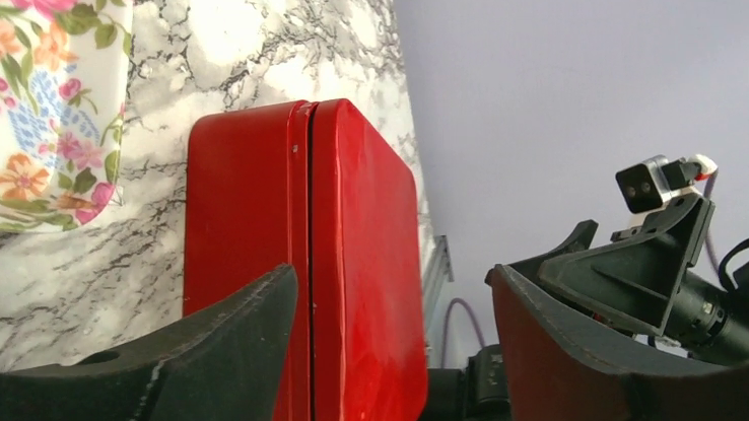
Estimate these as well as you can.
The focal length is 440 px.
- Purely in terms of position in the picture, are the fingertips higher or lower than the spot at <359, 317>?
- higher
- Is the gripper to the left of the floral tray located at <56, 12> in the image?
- no
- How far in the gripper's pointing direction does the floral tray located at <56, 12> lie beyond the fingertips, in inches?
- ~2.5in
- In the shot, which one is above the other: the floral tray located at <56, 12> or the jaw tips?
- the floral tray located at <56, 12>
